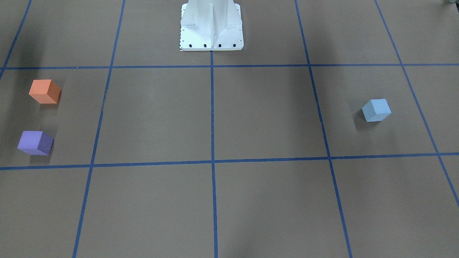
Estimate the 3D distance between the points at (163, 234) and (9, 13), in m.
1.148
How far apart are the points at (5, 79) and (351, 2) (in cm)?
151.1
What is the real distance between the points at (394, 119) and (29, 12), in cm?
156.4
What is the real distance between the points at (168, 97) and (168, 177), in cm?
30.3
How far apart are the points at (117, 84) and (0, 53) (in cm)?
49.1
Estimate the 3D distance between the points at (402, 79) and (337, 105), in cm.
32.2
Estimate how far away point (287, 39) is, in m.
1.073
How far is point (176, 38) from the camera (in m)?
1.045
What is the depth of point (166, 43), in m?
1.029
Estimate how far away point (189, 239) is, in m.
0.733
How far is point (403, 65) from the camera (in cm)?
105.1
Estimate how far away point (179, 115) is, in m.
0.895
